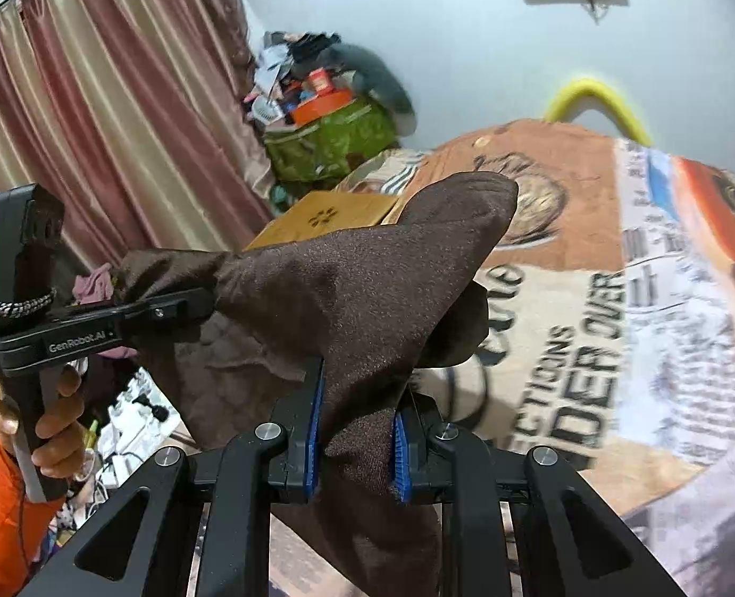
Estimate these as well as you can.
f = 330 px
which farther pixel (383, 17) or pixel (145, 384): pixel (383, 17)
pixel (461, 394) vs pixel (126, 82) nearer camera: pixel (461, 394)
distance camera to pixel (502, 271) (cm): 39.9
Euclidean pixel (461, 394)–pixel (328, 389) (cm): 17.8
3D distance between pixel (145, 384) and pixel (502, 271) (cm): 84.1
measured depth of pixel (328, 389) (cm): 10.5
distance pixel (383, 17) to pixel (126, 82) (cm): 128.5
pixel (368, 392) camera depth (cm): 10.0
